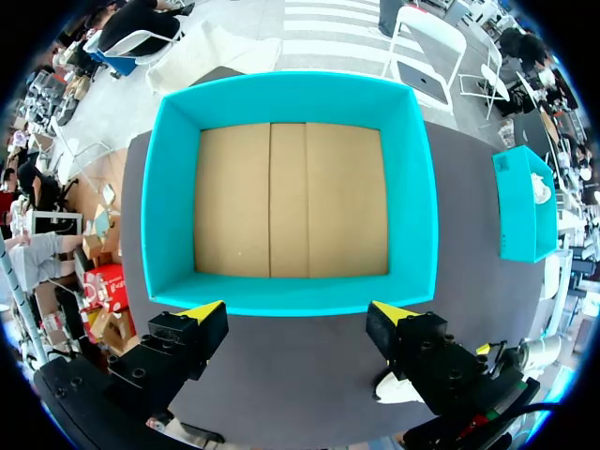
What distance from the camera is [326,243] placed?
33.1 cm

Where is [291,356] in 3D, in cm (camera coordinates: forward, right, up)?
(33.9, -1.5, -25.5)

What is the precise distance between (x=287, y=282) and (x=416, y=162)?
10.32 inches

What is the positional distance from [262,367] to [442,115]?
1.35m

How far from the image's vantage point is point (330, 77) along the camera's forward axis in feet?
0.67

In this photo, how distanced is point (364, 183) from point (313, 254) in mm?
154

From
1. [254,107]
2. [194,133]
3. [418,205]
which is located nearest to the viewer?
[418,205]

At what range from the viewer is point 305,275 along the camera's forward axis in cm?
33.2

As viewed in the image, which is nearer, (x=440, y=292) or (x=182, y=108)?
(x=182, y=108)

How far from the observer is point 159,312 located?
336 mm

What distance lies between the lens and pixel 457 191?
0.34 meters

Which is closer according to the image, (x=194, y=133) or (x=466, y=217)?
(x=194, y=133)

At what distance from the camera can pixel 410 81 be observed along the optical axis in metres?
0.68

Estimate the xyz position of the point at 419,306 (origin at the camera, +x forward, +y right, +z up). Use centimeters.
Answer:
(34.1, 25.6, -16.2)

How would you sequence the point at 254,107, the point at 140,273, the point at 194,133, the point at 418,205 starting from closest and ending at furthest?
the point at 418,205, the point at 254,107, the point at 194,133, the point at 140,273

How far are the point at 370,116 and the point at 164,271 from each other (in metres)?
0.42

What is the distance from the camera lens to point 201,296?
0.731ft

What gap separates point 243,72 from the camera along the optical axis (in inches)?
29.22

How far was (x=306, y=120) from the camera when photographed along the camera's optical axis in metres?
0.32

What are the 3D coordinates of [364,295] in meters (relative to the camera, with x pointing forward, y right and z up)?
(0.235, 0.084, -0.085)

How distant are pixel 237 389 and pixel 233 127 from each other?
1.883 feet

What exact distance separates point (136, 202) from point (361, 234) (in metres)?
0.48
